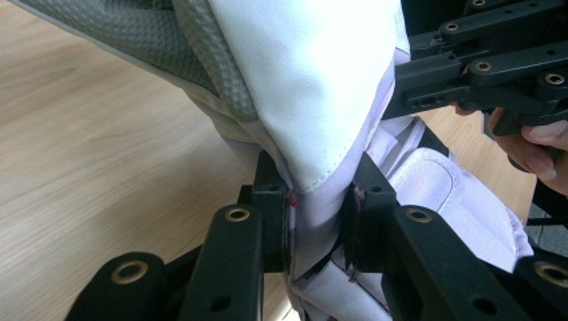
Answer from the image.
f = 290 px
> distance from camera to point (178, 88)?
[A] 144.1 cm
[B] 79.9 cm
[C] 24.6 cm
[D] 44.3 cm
[C]
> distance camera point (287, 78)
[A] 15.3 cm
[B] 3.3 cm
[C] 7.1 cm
[C]
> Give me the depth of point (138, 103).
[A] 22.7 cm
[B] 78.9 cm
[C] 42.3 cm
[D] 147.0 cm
[A]
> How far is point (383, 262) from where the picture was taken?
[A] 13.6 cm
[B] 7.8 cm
[B]
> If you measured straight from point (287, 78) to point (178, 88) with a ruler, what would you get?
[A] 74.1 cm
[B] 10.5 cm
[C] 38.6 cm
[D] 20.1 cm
[D]
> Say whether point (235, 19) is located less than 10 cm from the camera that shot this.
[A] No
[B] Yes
[B]
